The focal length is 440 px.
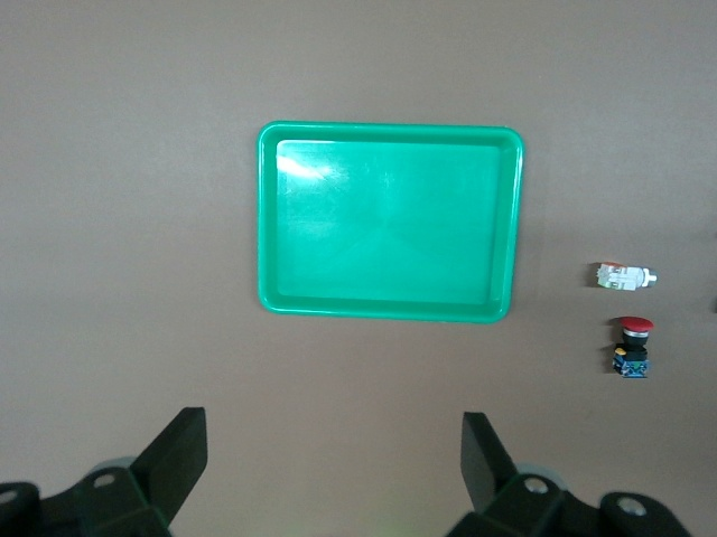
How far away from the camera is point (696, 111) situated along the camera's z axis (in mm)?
544

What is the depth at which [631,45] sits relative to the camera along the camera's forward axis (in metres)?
0.53

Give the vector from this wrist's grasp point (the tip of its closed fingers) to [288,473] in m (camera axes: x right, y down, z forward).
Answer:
(-0.103, 0.246, 0.499)

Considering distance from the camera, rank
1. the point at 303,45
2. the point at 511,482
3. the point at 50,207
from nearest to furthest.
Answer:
the point at 511,482 → the point at 303,45 → the point at 50,207

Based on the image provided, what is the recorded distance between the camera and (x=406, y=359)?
0.62 meters

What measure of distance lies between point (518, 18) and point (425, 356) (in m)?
0.45

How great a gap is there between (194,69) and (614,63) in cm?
53.3

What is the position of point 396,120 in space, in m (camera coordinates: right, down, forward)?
(0.044, -0.198, 0.561)

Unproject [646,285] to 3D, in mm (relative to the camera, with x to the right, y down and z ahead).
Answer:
(371, 16, 561)

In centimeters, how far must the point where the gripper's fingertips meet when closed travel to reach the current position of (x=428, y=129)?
45.3

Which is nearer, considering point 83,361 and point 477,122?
point 477,122

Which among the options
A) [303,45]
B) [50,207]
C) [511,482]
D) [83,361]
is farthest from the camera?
[83,361]

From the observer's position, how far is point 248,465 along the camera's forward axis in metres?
0.66

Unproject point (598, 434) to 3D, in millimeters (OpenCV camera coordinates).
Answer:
(346, 237, 630)

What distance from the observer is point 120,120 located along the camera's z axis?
57.6 centimetres

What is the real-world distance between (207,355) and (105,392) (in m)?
0.17

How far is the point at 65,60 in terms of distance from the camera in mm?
565

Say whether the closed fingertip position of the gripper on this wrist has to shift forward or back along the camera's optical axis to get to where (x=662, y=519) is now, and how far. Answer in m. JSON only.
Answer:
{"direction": "back", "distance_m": 0.071}

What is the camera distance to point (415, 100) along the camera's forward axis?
0.56 metres

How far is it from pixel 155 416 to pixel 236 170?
1.287 ft

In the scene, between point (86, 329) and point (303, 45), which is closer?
point (303, 45)

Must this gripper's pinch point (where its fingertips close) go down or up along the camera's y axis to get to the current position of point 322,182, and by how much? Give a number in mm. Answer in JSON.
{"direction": "up", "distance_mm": 183}

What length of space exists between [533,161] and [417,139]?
0.512ft

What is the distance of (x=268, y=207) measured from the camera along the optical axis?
1.889 feet

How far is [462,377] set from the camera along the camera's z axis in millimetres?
622

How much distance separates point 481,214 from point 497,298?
114 mm

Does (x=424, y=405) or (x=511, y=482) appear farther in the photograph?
(x=424, y=405)
